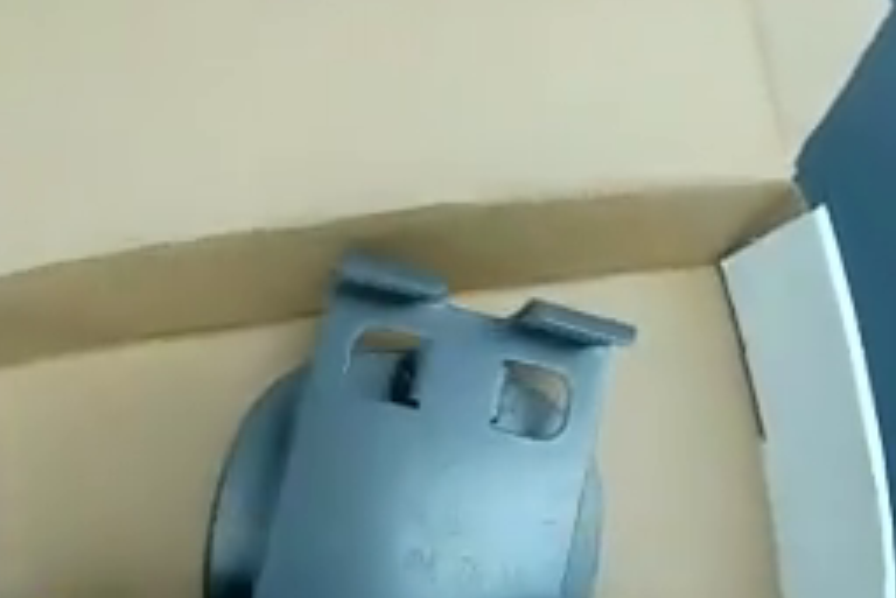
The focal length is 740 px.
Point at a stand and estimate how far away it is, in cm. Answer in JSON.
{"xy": [407, 533], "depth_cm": 14.2}
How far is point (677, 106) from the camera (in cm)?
13.4
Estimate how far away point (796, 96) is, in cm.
13.4
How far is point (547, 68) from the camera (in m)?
0.131
